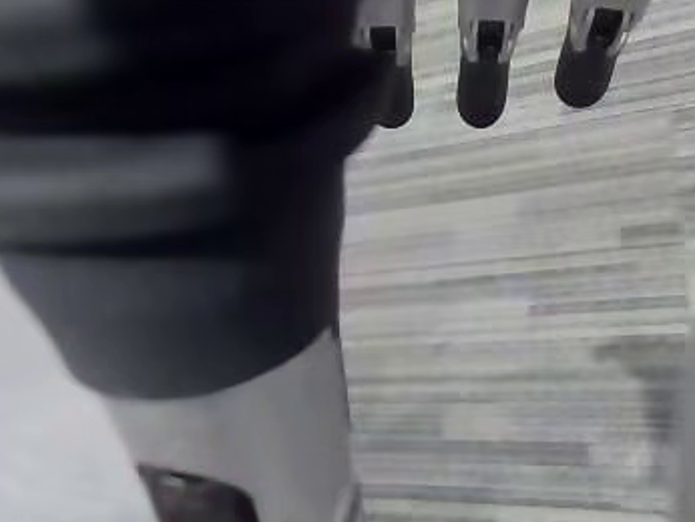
Q: Tell which is farther away: the point at (x=362, y=81) or the point at (x=533, y=454).
A: the point at (x=533, y=454)
Q: camera to the point at (x=531, y=492) distance pls
A: 24 in
Q: Is the point at (x=651, y=502) nearer the camera than the point at (x=523, y=217) is? Reply YES or NO.
A: YES
Q: Straight-line distance, the point at (x=254, y=458) to the point at (x=531, y=492)?
A: 24 in
